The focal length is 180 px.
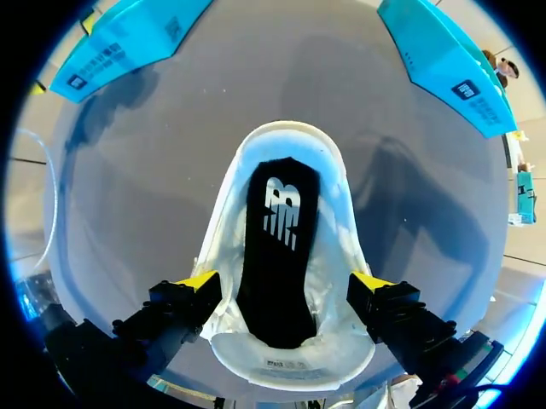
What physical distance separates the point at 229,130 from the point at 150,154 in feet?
0.366

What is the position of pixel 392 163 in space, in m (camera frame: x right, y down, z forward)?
(0.139, -0.061, 0.199)

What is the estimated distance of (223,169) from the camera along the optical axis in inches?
7.22

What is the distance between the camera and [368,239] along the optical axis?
0.656 ft

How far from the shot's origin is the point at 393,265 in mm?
206

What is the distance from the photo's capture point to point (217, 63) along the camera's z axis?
0.572ft

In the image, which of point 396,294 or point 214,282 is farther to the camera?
point 214,282

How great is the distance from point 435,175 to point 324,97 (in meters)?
0.208

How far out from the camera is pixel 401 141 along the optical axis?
199 mm

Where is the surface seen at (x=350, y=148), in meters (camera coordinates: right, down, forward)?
(0.076, -0.072, 0.194)

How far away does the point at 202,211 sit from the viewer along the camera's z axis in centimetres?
18.3

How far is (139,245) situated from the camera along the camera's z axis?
0.581 feet

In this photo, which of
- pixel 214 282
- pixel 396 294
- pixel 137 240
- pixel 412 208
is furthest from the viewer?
pixel 412 208

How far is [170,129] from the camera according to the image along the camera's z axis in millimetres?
175

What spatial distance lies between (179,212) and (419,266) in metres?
0.340

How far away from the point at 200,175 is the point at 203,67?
16.4 centimetres

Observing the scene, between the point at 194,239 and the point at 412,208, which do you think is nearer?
the point at 194,239
